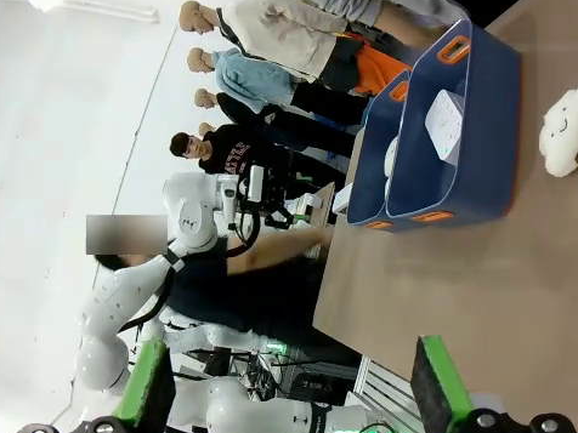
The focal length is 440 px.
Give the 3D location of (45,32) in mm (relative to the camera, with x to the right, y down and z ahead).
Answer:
(-2714, -2093, 4098)

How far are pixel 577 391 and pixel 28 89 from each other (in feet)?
16.549

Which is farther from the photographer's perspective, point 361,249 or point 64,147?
point 64,147

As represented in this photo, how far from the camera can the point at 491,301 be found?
1.618 feet

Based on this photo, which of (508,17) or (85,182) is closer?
(508,17)

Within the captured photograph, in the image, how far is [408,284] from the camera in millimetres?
727

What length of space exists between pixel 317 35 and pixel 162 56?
3082mm

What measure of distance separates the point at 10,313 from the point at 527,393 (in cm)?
473.8

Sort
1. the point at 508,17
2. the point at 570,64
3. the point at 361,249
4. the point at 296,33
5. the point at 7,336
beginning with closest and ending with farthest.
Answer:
1. the point at 570,64
2. the point at 508,17
3. the point at 361,249
4. the point at 296,33
5. the point at 7,336

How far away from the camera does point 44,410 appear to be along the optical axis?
151.73 inches

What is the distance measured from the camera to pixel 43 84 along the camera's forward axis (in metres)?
4.075

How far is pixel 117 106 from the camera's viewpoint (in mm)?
4359

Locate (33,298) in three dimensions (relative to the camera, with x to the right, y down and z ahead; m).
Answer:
(-2.639, 0.844, 3.951)

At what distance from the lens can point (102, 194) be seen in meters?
4.274

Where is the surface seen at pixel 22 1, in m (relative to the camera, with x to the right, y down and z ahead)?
(-3.059, -2.516, 3.988)

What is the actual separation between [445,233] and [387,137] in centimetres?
30.5

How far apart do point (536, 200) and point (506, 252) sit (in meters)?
0.074

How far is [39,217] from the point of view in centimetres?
402.0

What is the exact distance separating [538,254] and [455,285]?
0.544 ft

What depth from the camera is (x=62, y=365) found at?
4015 mm

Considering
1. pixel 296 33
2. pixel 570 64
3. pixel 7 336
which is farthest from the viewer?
pixel 7 336

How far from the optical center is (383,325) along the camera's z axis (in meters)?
0.776

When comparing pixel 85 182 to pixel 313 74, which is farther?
pixel 85 182
